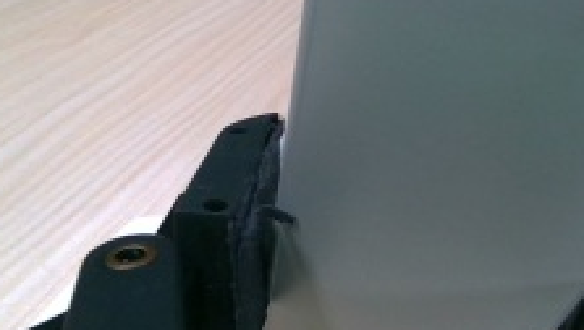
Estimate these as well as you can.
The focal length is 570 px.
Tell me the distance from the camera to the spot at pixel column 506, row 284.
Looks like 7.3 centimeters.
Let me know the depth of the spot at pixel column 187, row 35.
Close to 42.3 centimeters.
Let me know the depth of the spot at pixel column 525, row 286.
7.3 centimeters from the camera.
Give me the direct distance from the spot at pixel column 525, row 286 to the spot at pixel column 443, row 237.
My estimate is 1.3 centimeters.
Judge whether the spot at pixel column 443, row 237 lies more than 5.4 centimeters away from the camera. True or false?
true
Give me the range from the camera to the spot at pixel column 158, row 1.
45.3 centimeters or so.
Which is closer: the spot at pixel column 171, row 166, the spot at pixel column 155, row 43?
Should be the spot at pixel column 171, row 166.
